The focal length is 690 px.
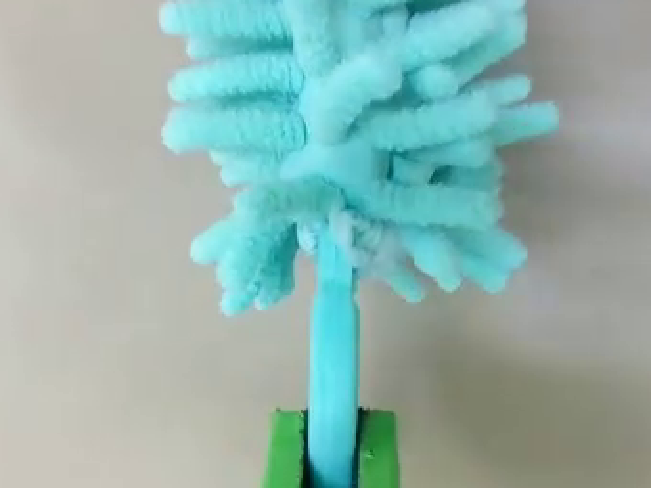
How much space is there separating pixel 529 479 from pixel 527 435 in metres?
0.016

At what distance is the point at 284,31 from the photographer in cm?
12.0

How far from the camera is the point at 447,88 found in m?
0.115

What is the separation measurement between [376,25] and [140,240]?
7.03 inches

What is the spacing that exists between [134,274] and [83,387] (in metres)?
0.059

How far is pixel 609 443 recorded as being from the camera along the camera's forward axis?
212mm

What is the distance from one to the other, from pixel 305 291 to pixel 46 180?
5.10 inches

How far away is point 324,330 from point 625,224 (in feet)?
0.405

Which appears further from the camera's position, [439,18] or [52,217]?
[52,217]

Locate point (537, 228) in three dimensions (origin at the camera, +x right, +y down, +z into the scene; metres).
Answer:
(0.069, -0.006, 0.218)

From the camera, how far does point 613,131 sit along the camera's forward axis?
0.208m

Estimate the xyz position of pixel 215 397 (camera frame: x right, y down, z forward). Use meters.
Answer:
(-0.043, 0.059, 0.261)

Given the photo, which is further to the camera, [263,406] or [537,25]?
[263,406]

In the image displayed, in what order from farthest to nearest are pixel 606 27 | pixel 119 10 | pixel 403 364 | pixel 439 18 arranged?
pixel 119 10, pixel 403 364, pixel 606 27, pixel 439 18

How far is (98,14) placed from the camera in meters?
0.273

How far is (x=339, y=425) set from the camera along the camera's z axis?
0.131 meters

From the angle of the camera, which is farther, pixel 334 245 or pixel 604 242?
pixel 604 242

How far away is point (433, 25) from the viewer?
0.371 feet

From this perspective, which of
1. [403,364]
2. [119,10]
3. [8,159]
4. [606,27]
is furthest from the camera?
[8,159]

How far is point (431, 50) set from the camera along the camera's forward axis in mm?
113

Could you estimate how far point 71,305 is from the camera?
284 mm

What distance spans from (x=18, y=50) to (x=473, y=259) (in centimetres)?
24.8

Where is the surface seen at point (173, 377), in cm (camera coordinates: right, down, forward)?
(-6.1, 5.3, 26.8)
